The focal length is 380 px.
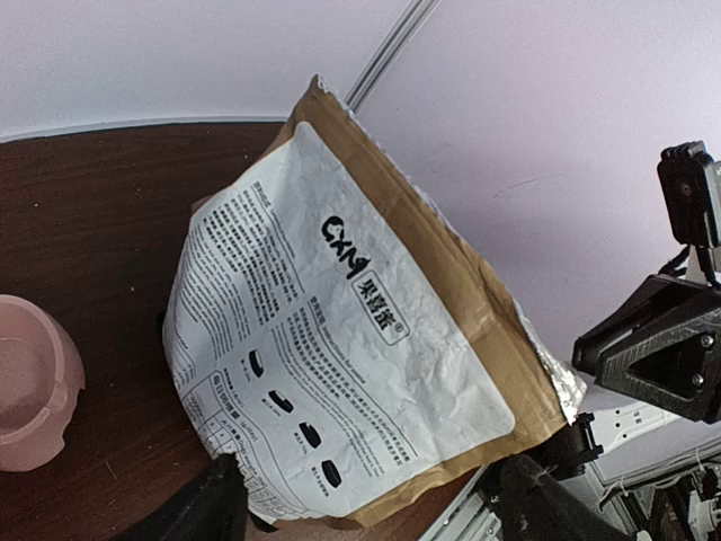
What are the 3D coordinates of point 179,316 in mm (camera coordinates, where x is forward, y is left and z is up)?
(241, 133, -24)

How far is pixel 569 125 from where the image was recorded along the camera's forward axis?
1.791ft

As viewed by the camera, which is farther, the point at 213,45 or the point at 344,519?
the point at 213,45

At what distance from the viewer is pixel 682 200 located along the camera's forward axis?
0.496 ft

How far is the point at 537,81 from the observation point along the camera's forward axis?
0.555 metres

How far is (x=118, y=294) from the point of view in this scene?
0.352 m

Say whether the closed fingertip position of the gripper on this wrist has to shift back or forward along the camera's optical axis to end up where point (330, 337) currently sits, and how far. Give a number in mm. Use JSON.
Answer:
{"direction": "forward", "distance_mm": 107}

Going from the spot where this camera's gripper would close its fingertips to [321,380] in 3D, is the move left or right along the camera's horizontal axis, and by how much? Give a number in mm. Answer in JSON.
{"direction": "left", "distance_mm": 28}

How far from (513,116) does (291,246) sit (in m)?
0.555

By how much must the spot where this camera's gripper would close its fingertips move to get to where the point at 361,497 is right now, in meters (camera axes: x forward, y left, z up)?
(0.095, 0.006, -0.067)

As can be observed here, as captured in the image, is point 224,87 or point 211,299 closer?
point 211,299

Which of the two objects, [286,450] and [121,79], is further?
[121,79]

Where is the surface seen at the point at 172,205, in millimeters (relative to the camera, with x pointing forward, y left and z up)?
(455, 264, 101)

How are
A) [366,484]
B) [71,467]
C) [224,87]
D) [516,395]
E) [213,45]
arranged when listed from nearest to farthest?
1. [516,395]
2. [366,484]
3. [71,467]
4. [213,45]
5. [224,87]

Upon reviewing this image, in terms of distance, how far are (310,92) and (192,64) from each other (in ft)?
1.386

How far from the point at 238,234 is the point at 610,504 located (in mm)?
848

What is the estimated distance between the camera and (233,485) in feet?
0.287

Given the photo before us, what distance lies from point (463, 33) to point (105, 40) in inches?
24.23

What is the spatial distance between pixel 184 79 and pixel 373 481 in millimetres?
619

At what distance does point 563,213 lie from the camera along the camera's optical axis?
59.6 cm

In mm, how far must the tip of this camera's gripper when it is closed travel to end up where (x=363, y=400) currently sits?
111

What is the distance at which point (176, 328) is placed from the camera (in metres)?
0.242

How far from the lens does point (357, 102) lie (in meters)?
0.799

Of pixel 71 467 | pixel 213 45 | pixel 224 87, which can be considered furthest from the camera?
pixel 224 87

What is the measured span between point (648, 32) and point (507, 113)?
0.989 feet

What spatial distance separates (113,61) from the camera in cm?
39.4

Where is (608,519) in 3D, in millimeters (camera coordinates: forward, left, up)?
(563, -486, -485)
